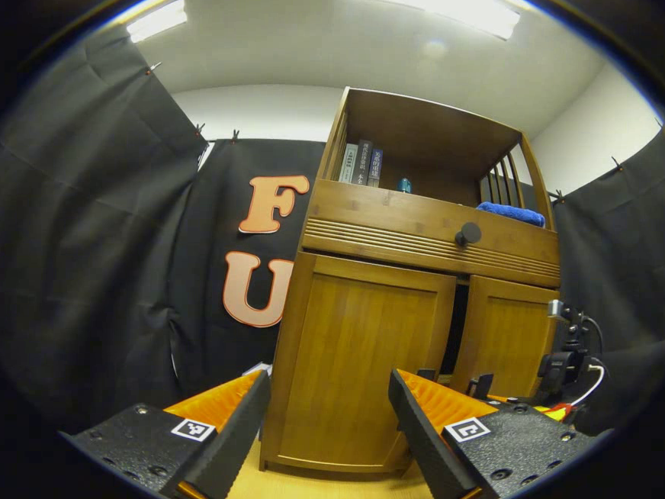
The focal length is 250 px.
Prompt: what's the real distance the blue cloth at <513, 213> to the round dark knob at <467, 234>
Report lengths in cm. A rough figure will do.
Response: Around 21 cm

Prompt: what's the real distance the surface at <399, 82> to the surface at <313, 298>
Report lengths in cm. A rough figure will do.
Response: Around 258 cm

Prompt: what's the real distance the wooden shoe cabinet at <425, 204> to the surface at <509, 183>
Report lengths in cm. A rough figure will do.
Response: Around 50 cm

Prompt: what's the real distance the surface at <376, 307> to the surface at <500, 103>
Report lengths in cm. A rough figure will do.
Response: Around 276 cm

